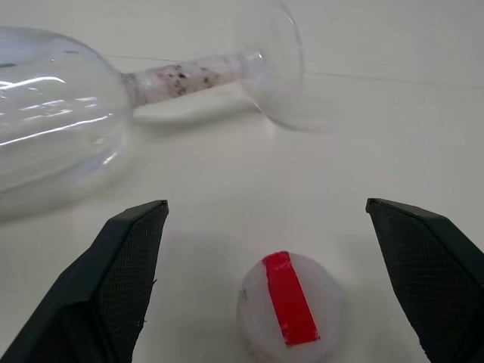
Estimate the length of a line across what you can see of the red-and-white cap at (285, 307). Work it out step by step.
Physical span ≈ 3.5 cm
Opposite edges: (237, 307), (342, 307)
Span in pixels = 342 − 237 = 105 px
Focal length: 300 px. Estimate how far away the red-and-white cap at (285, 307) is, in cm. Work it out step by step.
Distance from the camera = focal length × physical span ÷ span in pixels = 300 × 3.5 ÷ 105 = 10.0 cm
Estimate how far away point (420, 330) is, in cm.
7.4
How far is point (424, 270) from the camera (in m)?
0.073
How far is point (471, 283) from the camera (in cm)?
5.9
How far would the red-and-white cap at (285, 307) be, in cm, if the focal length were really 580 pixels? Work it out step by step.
Distance from the camera = focal length × physical span ÷ span in pixels = 580 × 3.5 ÷ 105 = 19.3 cm
